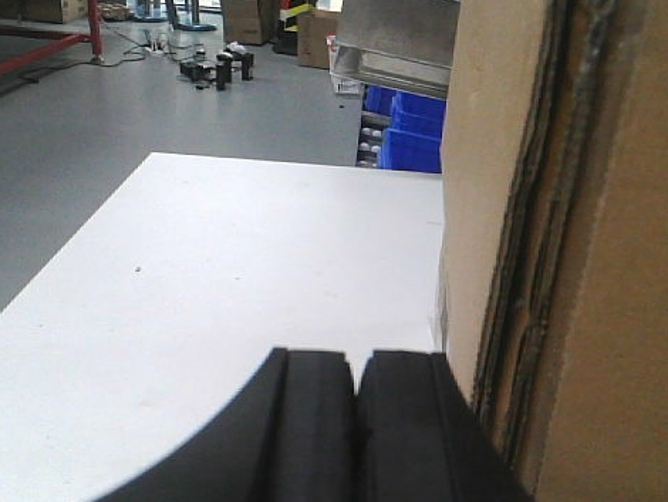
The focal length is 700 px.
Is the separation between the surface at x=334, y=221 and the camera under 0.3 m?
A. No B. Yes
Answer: A
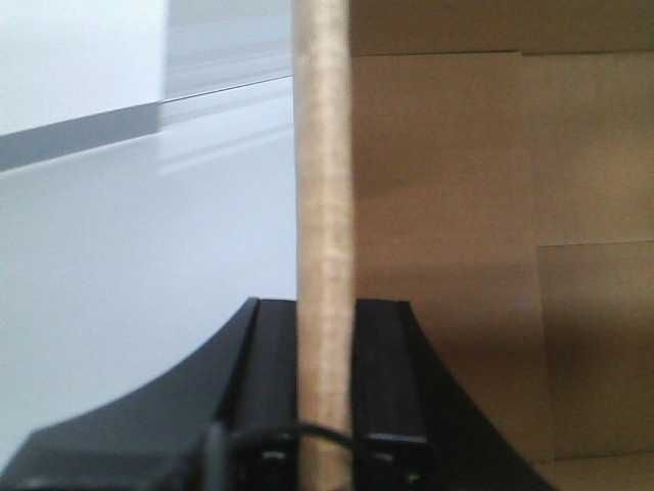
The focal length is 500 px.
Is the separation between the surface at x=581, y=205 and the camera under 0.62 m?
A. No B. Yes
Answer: B
